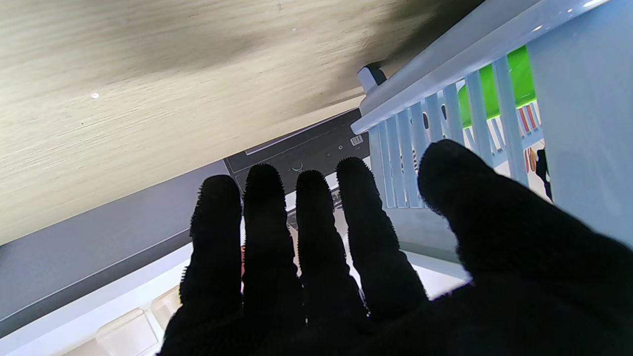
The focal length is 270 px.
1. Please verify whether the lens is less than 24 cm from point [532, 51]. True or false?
True.
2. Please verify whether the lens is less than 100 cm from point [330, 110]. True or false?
True.
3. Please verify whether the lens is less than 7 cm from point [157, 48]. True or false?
False.
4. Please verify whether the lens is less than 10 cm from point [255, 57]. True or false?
False.
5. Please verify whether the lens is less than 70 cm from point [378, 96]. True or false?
True.
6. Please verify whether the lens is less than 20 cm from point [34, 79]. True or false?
True.
